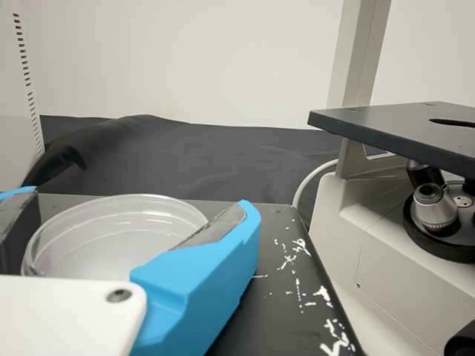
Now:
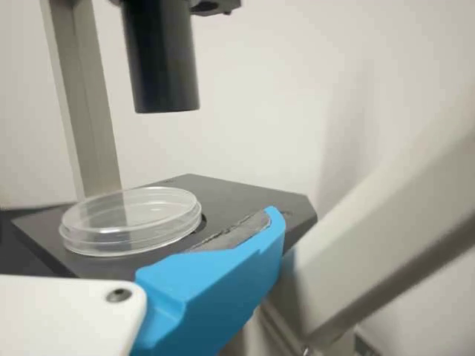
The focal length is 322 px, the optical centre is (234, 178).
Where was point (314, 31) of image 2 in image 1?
out of view
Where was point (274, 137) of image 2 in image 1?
out of view
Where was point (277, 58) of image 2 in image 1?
out of view
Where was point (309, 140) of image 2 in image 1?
out of view
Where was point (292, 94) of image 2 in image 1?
out of view
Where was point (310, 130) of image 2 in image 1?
out of view
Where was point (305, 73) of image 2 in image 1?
out of view
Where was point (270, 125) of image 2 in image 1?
out of view
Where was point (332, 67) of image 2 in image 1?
out of view
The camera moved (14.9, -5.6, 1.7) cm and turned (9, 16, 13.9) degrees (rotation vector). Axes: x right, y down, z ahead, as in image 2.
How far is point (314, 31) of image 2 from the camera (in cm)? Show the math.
Match in image 1: out of view, so can't triangulate
Depth by eye ≈ 45.6 cm
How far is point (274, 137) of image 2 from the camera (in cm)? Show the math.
Match in image 1: out of view, so can't triangulate
Depth by eye ≈ 52.5 cm
